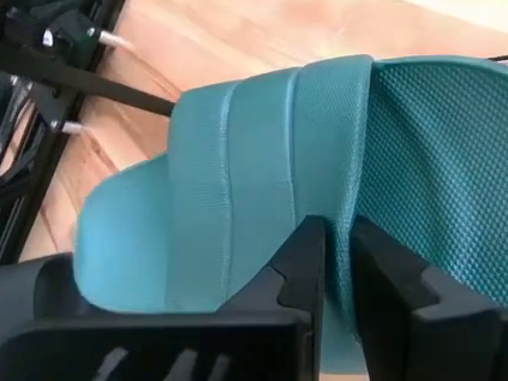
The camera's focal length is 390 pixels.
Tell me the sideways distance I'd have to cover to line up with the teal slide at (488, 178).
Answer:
Close to 36 mm right.
